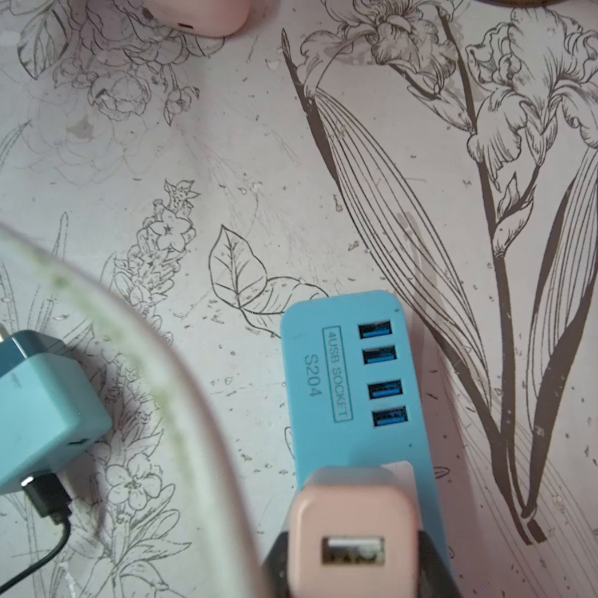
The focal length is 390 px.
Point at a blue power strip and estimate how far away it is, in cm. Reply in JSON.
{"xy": [351, 384], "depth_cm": 14.4}
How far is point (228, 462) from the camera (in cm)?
16.5
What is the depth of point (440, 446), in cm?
17.0
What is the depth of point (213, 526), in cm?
15.9
